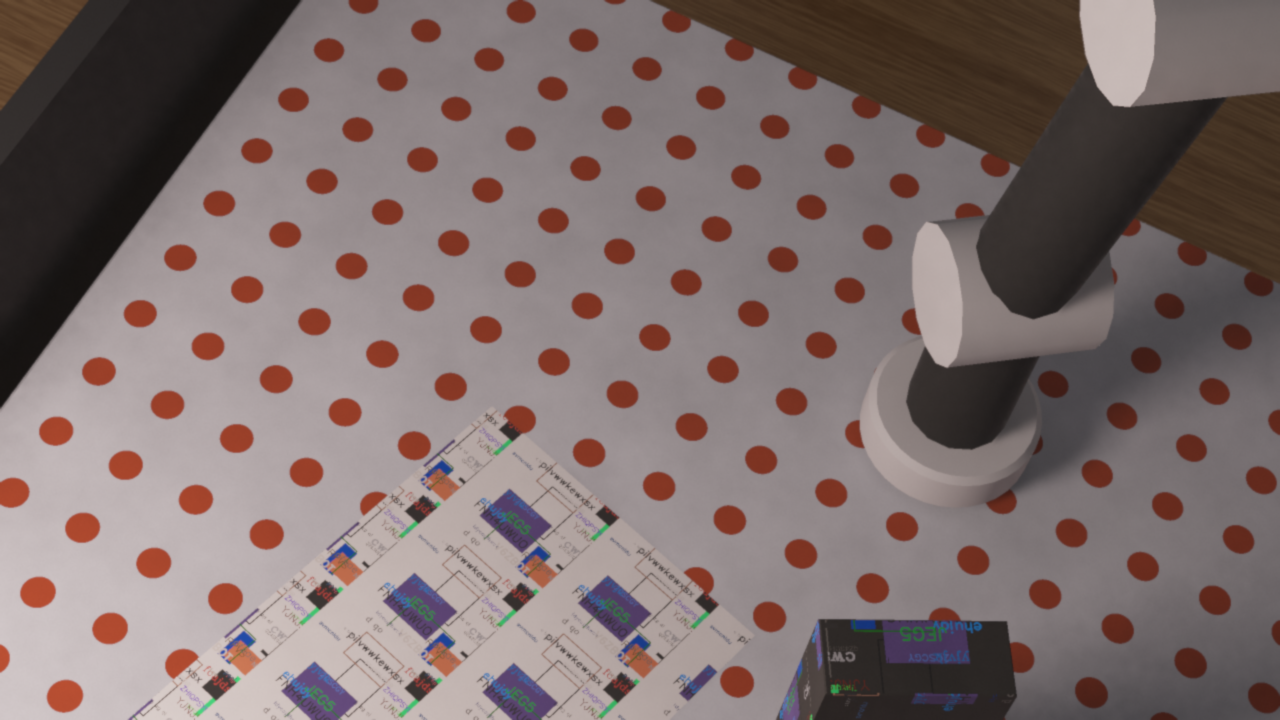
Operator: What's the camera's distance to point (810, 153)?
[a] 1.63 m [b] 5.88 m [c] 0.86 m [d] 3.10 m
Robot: [a] 1.63 m
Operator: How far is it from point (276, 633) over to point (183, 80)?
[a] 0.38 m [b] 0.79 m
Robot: [a] 0.38 m
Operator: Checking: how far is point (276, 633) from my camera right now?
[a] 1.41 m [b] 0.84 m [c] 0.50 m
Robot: [a] 1.41 m
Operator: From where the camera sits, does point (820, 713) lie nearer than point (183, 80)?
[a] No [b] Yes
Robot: [b] Yes
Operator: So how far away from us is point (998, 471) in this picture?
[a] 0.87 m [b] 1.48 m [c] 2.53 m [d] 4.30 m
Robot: [b] 1.48 m
